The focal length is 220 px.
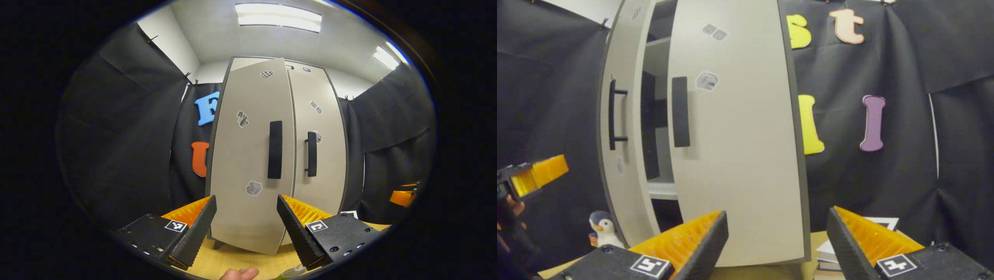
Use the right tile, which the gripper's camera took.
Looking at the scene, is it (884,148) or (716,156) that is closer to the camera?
(716,156)

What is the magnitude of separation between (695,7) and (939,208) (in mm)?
1372

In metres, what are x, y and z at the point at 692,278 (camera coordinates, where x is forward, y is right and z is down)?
(0.078, -0.028, 0.074)

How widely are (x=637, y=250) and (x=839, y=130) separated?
0.893 metres

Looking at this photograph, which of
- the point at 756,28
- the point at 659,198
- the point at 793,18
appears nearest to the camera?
the point at 756,28

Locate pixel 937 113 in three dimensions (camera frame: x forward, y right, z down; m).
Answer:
(0.662, 0.860, -0.127)

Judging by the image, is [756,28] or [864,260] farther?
[756,28]

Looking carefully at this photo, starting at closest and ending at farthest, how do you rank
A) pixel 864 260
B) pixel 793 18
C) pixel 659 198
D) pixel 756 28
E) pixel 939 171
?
pixel 864 260 < pixel 756 28 < pixel 659 198 < pixel 939 171 < pixel 793 18

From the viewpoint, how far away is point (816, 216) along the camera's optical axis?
36.08 inches

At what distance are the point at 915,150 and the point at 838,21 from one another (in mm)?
822

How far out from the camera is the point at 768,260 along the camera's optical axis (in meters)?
0.425

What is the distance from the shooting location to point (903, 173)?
31.02 inches

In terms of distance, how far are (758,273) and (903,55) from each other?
47.84 inches

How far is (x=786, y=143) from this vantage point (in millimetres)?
410

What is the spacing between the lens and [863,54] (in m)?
0.809

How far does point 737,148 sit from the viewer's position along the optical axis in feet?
1.360

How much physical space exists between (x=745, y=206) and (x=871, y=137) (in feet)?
2.328

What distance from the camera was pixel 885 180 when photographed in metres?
0.826

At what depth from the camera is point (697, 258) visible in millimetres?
91

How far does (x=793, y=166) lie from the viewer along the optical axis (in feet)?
1.350

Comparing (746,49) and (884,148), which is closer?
(746,49)

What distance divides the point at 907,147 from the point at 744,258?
870 mm

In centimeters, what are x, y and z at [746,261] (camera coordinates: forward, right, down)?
(42.7, -0.9, 32.5)
